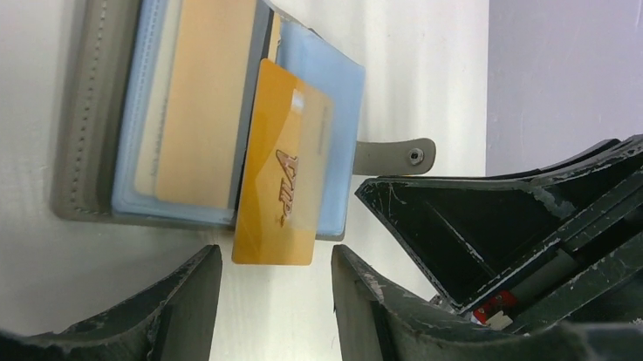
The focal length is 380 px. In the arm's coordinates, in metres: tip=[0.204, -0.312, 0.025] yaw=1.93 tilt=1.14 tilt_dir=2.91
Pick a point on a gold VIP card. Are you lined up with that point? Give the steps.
Gold VIP card: at (292, 109)
Where the gripper would land if lowered straight down: (251, 250)
Offset right in the picture ≈ 0.023 m
Offset up in the picture ≈ 0.061 m
Picture right, in the arm's axes = (cos(yaw), sin(yaw)) = (cos(1.93), sin(1.93)) = (-0.352, 0.936)
Picture up, in the arm's axes = (-sin(yaw), cos(yaw)) = (-0.936, -0.352)
Move = offset right * picture right + offset up * picture up = 0.023 * (-0.352, 0.936) + 0.061 * (-0.936, -0.352) = (-0.065, 0.000) m
New position = tip + move = (0.204, -0.312) + (-0.065, 0.000) = (0.139, -0.312) m
Length of the move = sqrt((-0.065)^2 + 0.000^2) = 0.065 m
Lined up (within 0.02 m)? 0.065 >= 0.02, so no
